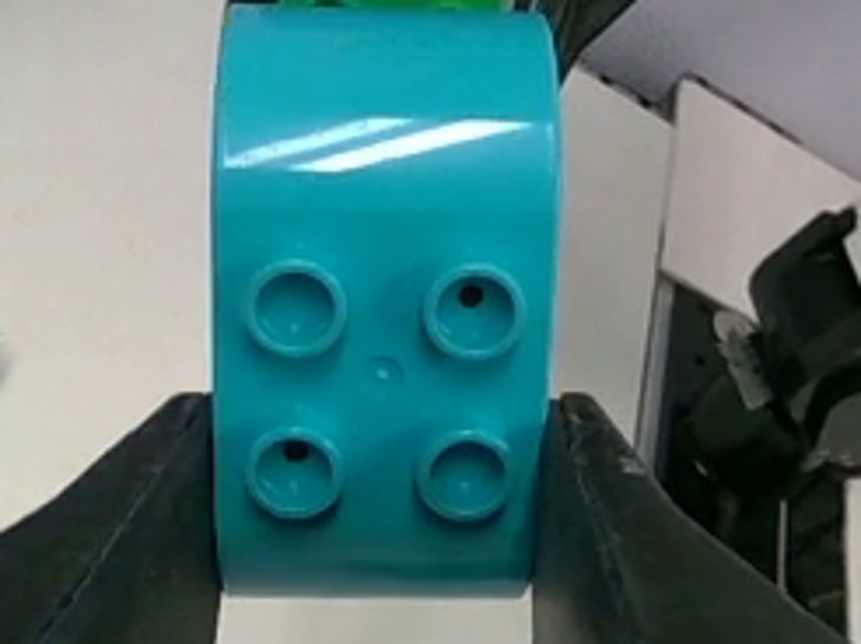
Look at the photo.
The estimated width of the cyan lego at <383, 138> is 0.030m.
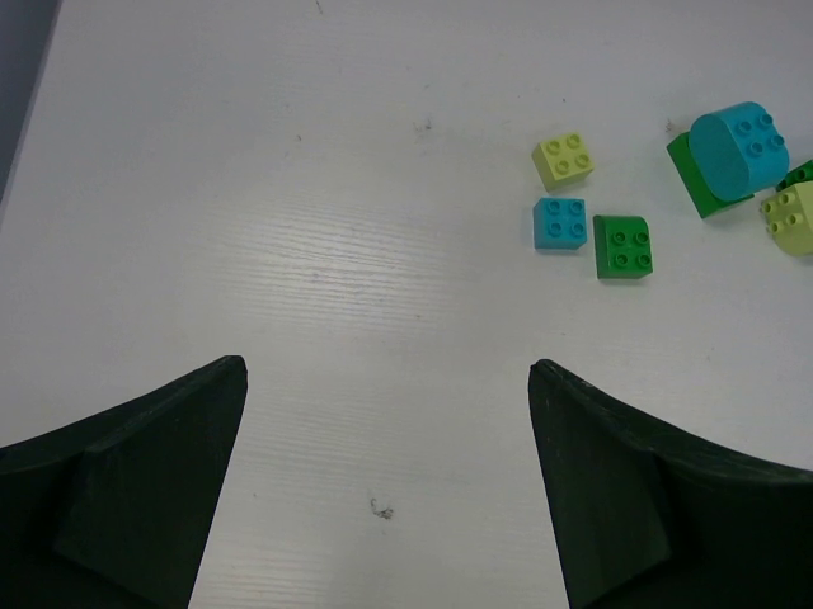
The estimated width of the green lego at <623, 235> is 0.035m.
